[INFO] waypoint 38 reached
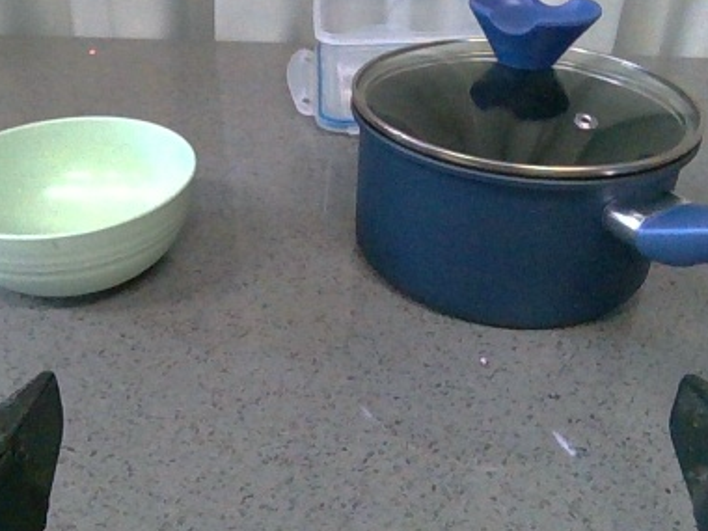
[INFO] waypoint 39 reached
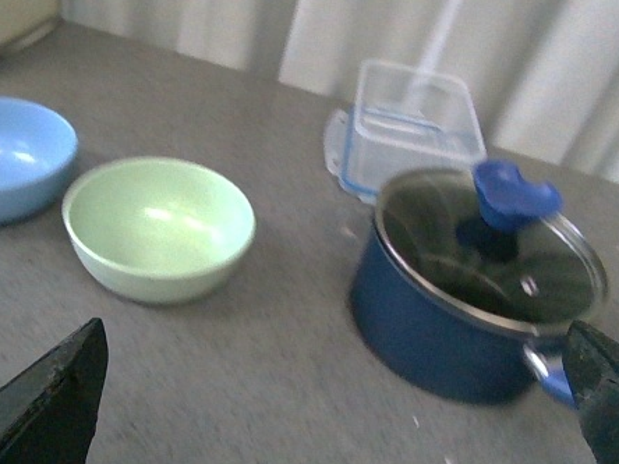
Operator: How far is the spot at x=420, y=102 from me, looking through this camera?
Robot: 0.721 meters or so.
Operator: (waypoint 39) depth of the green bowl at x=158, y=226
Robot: The camera is 0.449 meters from the green bowl at x=158, y=226.
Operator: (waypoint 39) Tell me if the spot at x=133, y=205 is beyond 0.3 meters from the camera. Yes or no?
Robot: Yes.
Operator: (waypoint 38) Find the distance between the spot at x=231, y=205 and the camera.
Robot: I'd estimate 0.450 meters.
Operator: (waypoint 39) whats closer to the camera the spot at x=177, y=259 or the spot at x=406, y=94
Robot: Closer: the spot at x=177, y=259
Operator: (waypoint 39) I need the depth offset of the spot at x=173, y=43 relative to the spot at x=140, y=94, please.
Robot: Close to 0.111 meters.
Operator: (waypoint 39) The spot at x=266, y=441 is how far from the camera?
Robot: Close to 0.337 meters.
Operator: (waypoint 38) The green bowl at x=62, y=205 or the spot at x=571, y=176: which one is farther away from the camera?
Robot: The green bowl at x=62, y=205 lies farther out.
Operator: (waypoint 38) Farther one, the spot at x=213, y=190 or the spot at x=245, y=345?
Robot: The spot at x=213, y=190, I'd say.
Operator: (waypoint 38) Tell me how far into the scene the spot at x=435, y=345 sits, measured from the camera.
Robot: Its depth is about 0.349 meters.
